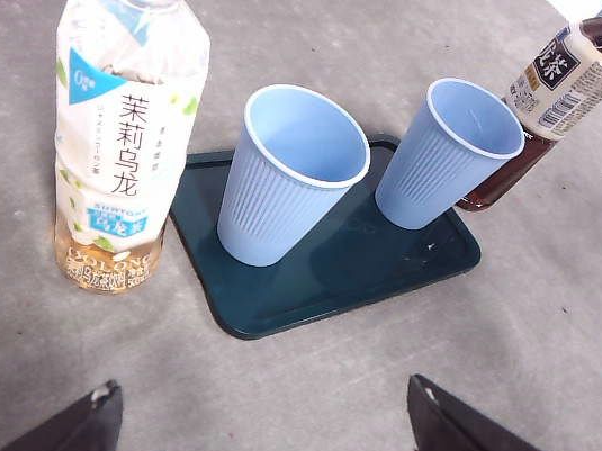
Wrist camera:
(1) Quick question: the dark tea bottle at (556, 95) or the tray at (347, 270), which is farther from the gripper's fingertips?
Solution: the dark tea bottle
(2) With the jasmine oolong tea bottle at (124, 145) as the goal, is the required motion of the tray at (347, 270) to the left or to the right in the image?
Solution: left
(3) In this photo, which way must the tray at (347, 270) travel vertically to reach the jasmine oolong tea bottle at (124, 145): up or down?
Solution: up
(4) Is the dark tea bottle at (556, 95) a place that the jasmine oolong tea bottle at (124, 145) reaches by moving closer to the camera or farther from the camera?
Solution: farther
